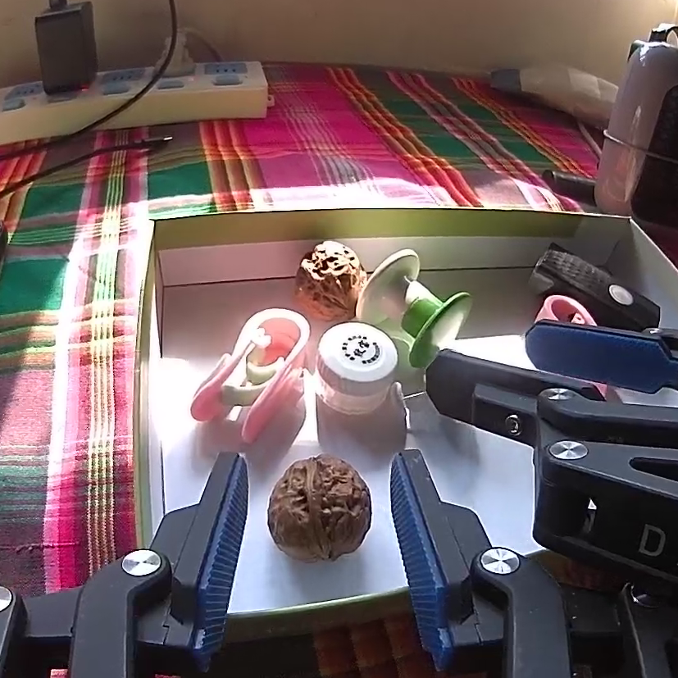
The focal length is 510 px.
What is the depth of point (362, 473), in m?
0.158
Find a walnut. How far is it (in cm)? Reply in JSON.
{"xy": [320, 506], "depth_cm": 12.3}
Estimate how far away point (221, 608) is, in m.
0.081
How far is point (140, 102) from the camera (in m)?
0.316
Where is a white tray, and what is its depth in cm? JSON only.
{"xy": [187, 304], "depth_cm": 20.1}
